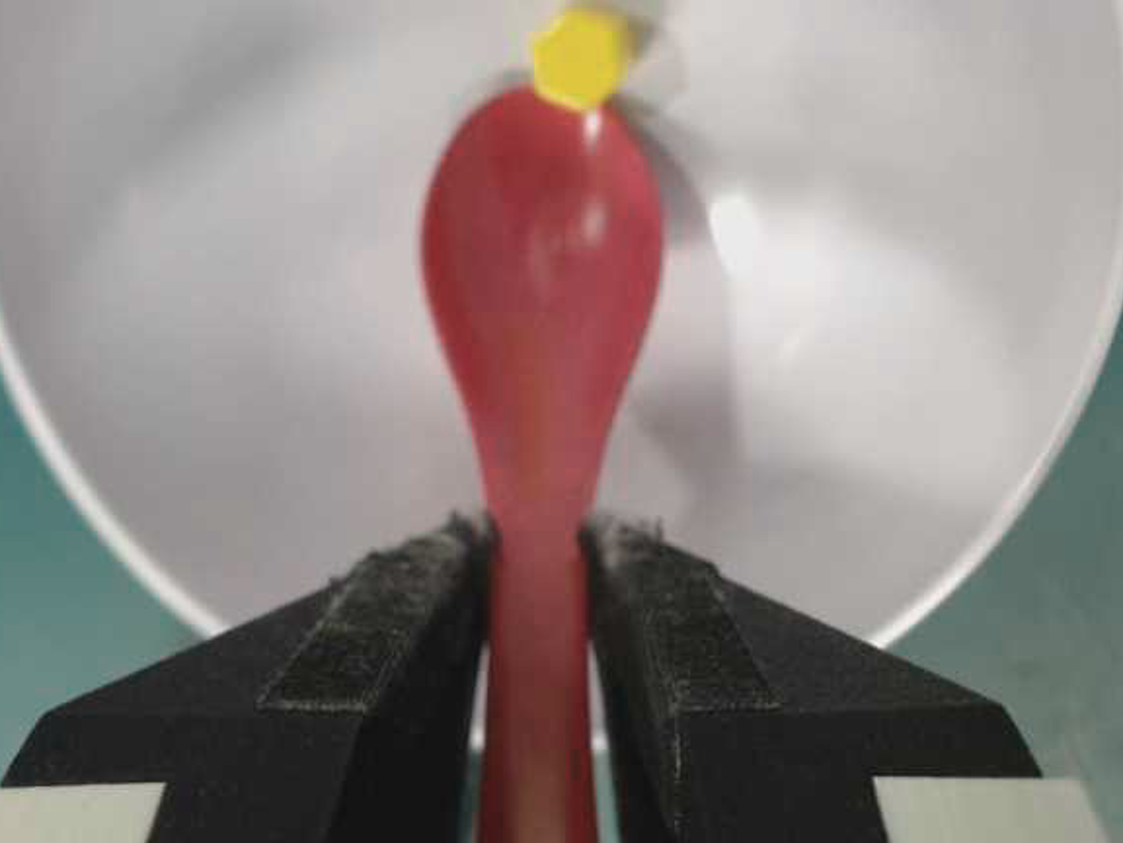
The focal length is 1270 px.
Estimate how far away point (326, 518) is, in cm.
20.0
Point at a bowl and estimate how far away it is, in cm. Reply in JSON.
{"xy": [197, 332], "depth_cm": 19.9}
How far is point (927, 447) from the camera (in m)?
0.17
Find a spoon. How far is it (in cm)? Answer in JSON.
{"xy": [542, 235], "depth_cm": 17.4}
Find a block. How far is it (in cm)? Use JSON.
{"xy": [580, 59], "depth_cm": 18.7}
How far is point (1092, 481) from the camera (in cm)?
21.9
